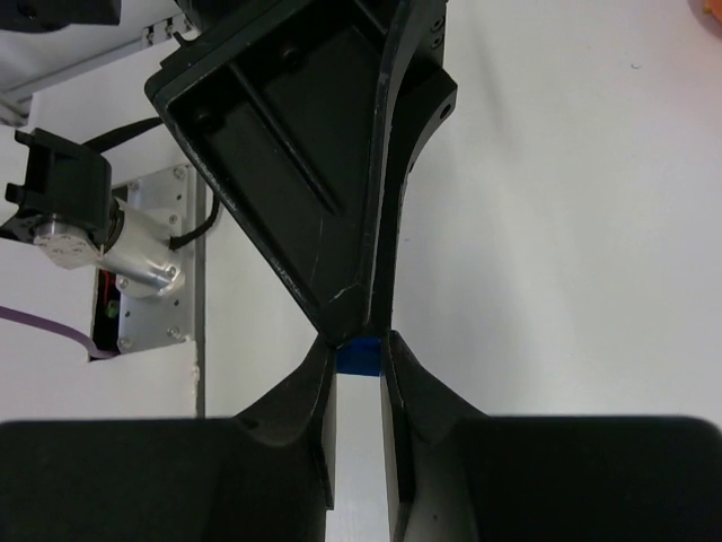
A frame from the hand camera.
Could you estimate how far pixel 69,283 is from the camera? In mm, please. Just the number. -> 500
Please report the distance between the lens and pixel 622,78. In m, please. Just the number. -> 0.380
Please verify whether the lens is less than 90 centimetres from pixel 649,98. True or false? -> True
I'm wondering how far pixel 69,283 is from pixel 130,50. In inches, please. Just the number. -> 13.2
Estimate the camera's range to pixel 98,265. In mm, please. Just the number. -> 396
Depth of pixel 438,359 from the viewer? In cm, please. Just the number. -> 35.7
